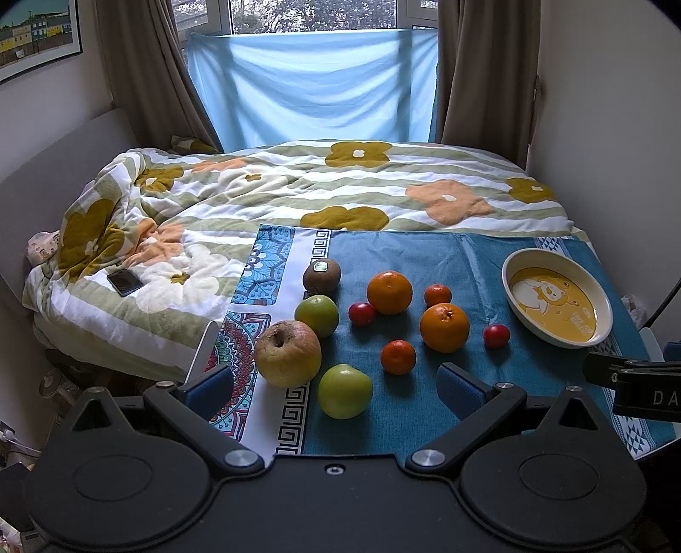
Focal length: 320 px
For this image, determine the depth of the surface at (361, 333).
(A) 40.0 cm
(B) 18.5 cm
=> (A)
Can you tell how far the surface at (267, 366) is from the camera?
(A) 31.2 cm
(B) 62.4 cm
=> (A)
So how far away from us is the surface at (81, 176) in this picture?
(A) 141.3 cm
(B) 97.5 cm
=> (B)
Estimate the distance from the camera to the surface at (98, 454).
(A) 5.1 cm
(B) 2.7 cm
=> (A)
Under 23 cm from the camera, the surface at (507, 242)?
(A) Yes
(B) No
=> (B)
